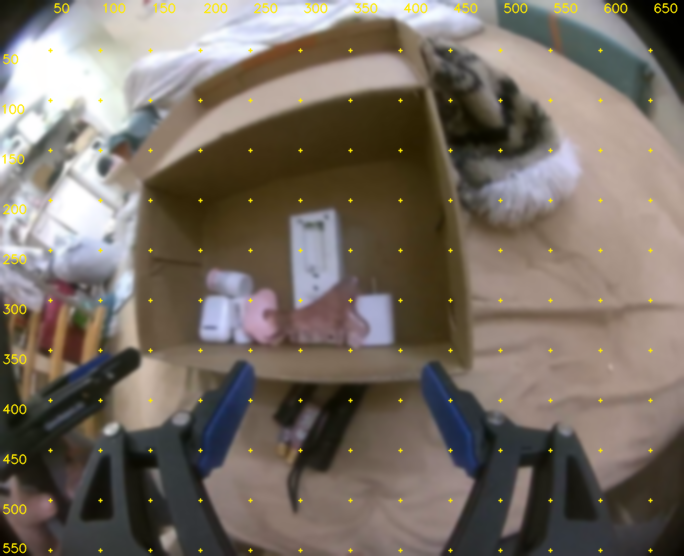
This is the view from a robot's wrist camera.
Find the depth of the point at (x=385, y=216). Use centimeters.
Looks like 23.2 centimetres.
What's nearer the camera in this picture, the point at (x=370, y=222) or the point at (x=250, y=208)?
It looks like the point at (x=370, y=222) is nearer.
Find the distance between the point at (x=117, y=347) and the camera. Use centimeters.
It's about 106.4 centimetres away.
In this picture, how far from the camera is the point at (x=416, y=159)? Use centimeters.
Approximately 22.3 centimetres.
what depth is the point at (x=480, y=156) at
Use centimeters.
The camera is 23.0 centimetres from the point at (x=480, y=156).
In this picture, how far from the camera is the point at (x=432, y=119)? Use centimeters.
Roughly 12.7 centimetres.
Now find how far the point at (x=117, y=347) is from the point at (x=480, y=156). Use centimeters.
Best guess: 169.1 centimetres.
